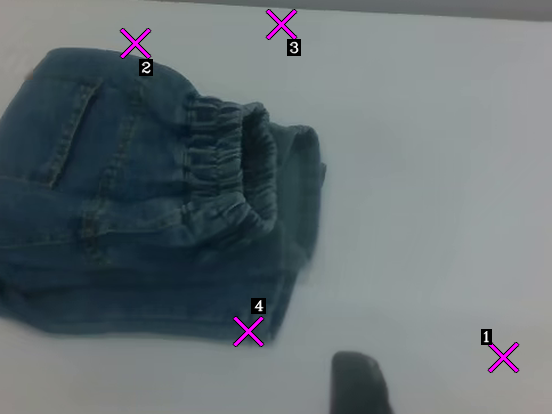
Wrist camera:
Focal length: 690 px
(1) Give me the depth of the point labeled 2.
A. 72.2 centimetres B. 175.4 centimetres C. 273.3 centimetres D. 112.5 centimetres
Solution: A. 72.2 centimetres
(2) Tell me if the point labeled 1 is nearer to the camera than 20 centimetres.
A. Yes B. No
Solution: B. No
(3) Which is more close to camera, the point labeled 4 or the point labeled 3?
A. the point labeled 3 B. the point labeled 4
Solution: B. the point labeled 4
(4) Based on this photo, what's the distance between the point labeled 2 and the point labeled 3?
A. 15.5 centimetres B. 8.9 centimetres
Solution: A. 15.5 centimetres
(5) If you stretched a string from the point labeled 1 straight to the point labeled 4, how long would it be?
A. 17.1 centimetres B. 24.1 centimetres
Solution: A. 17.1 centimetres
